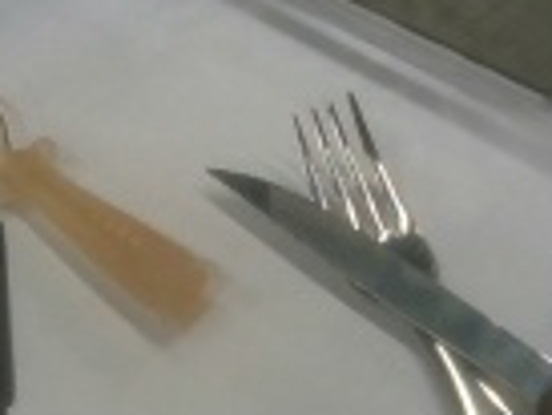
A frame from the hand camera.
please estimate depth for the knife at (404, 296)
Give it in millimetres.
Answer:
222
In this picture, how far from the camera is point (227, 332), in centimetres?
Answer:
22.4
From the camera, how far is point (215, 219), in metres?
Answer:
0.249
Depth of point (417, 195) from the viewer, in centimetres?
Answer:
24.9
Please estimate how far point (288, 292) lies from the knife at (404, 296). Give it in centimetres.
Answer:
3.0
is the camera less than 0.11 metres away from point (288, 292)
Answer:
No
